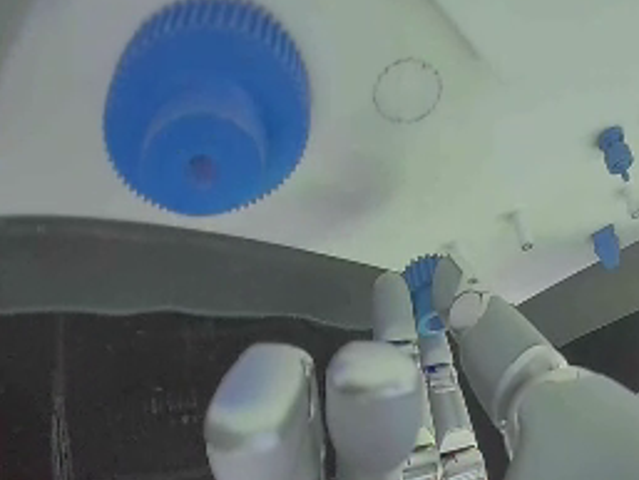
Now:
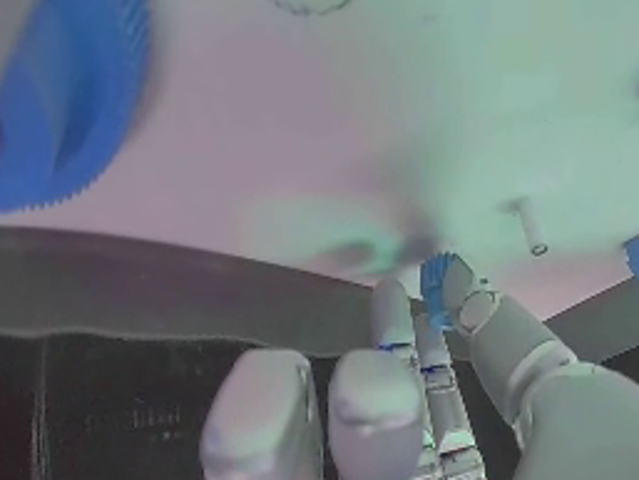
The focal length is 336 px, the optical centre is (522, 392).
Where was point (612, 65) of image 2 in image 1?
[569, 132]
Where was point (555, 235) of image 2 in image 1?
[537, 232]
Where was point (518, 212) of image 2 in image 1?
[511, 221]
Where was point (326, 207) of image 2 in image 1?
[380, 222]
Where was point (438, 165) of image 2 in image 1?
[456, 195]
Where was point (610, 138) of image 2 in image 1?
[571, 170]
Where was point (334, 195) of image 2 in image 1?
[386, 214]
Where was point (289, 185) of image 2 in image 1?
[359, 208]
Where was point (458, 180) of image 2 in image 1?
[468, 203]
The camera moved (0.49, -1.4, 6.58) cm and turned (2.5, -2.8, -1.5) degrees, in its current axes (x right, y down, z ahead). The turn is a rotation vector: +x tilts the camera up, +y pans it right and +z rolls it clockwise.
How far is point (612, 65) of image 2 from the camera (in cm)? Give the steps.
Match in image 1: (569, 132)
Lens distortion: too large to triangulate
Depth by eye ≈ 8.5 cm
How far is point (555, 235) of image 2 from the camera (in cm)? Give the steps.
Match in image 1: (537, 232)
Lens distortion: too large to triangulate
Depth by eye ≈ 18.2 cm
